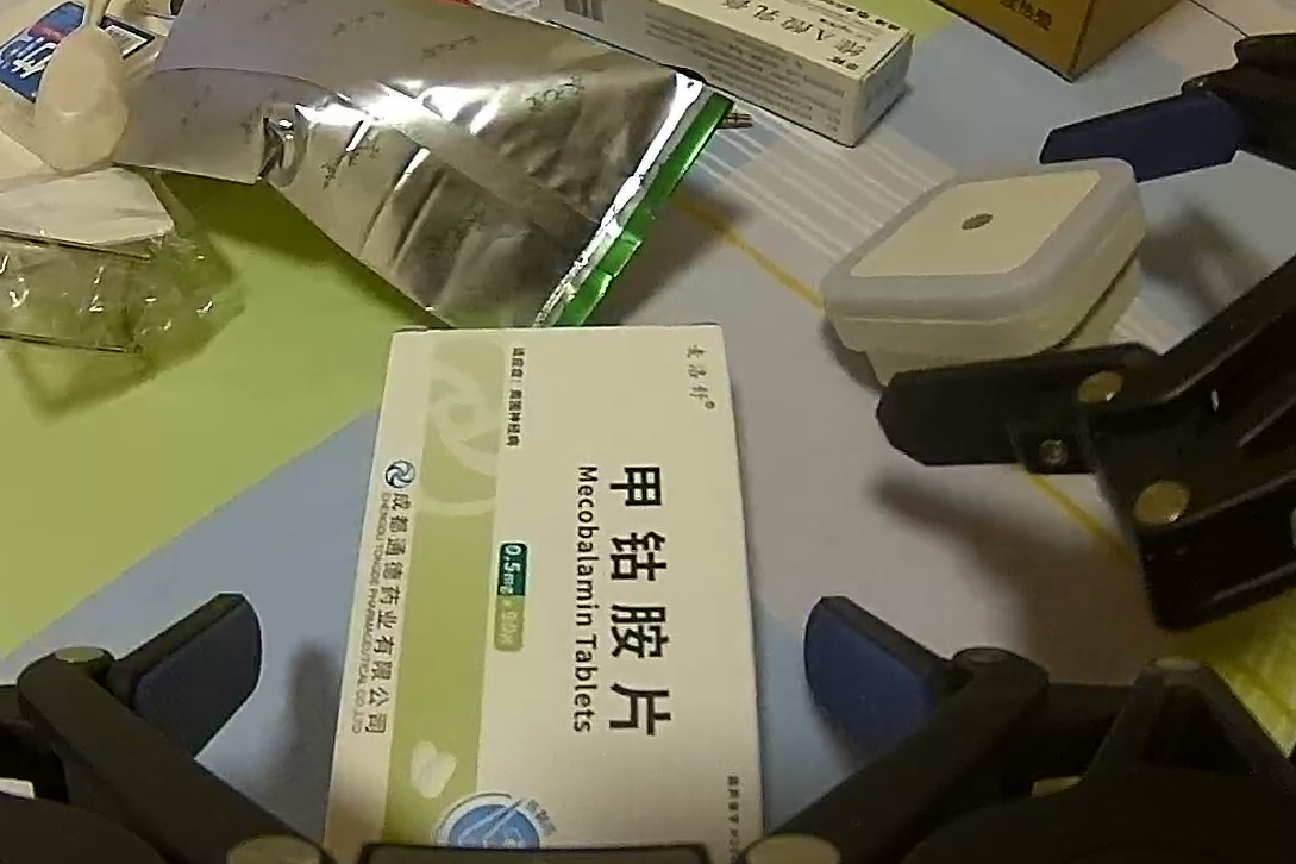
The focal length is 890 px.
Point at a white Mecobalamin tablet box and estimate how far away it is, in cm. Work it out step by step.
Location: (567, 536)
Edges: (355, 582), (750, 598)
Size in the image = sqrt((750 - 355)^2 + (598 - 582)^2) = 395 px
Real size ≈ 7.1 cm
Depth = focal length * real size / size in the image = 890 * 7.1 / 395 = 16.0 cm
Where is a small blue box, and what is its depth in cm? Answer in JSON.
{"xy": [18, 60], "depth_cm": 27.8}
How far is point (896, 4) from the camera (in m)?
0.301
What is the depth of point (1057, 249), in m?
0.149
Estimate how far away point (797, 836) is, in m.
0.063
